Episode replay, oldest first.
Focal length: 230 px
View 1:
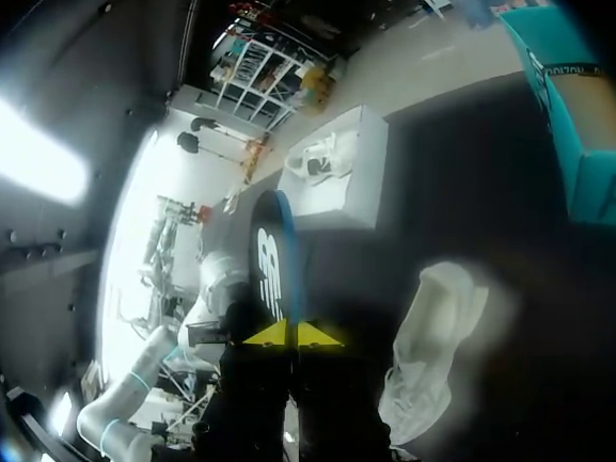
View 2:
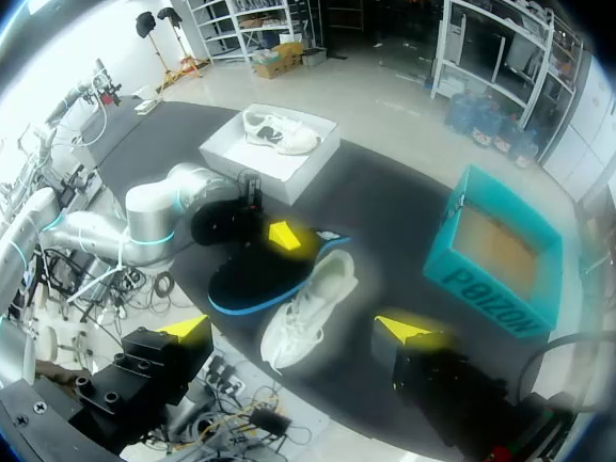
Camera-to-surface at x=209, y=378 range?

0.93 meters

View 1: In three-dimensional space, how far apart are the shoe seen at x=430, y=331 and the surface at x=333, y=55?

3.80 meters

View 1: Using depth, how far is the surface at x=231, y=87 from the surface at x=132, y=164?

2.55 meters

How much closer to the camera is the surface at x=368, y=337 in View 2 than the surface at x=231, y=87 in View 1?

3.19 meters

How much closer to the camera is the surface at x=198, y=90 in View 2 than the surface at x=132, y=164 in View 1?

0.46 meters

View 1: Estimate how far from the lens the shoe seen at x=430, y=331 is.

0.22 meters

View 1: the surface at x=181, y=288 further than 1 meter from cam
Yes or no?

yes

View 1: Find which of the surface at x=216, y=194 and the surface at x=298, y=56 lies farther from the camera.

the surface at x=216, y=194

